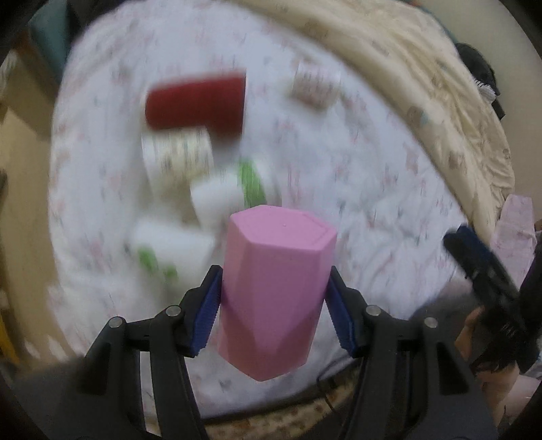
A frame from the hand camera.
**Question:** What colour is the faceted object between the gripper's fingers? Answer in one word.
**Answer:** Pink

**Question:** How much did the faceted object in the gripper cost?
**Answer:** Can't tell from the photo.

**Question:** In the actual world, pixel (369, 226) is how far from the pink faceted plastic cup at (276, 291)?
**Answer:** About 26.0 centimetres, straight-line.

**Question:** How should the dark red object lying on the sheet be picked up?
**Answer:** Grip it lightly by its sides so it doesn't get crushed.

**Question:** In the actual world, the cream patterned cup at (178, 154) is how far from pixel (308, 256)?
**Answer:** 16.4 centimetres or so.

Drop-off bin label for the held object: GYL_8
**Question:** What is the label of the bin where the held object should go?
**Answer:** The held object should go in the bin labelled GYL_8.

